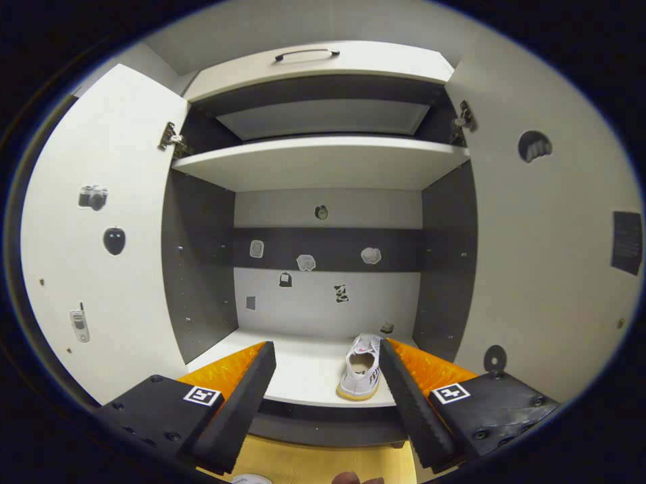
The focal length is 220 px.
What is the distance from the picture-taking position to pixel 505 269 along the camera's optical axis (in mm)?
173

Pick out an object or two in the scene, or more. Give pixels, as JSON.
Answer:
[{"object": "handle", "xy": [308, 51]}]

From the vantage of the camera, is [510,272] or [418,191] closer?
[510,272]

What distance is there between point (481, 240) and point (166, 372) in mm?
548

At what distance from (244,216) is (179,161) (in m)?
0.284

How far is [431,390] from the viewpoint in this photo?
68mm

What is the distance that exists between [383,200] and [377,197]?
0.69 inches

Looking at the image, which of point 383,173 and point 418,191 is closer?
point 383,173

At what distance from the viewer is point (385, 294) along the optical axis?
1.716 ft

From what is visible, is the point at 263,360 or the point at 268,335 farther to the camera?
the point at 268,335

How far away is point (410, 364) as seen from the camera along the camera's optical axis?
0.323 ft

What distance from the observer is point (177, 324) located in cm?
31.1

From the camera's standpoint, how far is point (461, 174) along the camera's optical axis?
10.97 inches

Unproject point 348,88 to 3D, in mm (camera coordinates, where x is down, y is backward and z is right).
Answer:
(-316, -295, 45)

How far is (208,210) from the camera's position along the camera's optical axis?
1.451ft

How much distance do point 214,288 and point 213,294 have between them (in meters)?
0.016

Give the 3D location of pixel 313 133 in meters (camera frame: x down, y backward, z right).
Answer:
(-0.337, -0.522, -0.027)

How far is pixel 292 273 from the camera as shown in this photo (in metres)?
0.553
